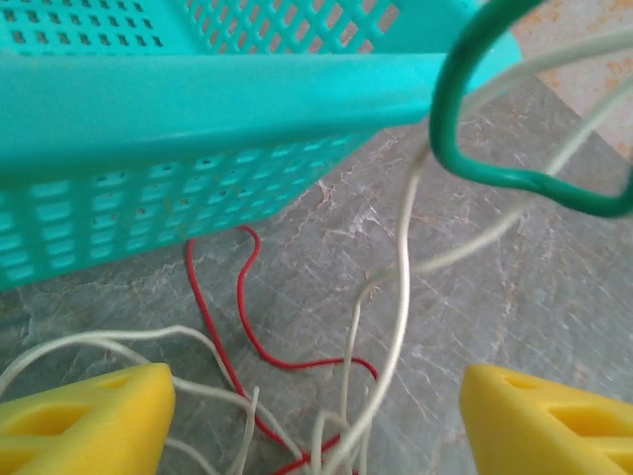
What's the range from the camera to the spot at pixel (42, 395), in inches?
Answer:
2.9
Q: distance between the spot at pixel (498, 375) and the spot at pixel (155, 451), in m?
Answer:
0.077
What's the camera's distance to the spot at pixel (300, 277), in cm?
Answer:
16.8
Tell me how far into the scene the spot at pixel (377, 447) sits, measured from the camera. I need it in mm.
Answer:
141
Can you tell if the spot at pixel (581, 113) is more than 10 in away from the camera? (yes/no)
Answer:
yes
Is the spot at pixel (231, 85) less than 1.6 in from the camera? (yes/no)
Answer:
no
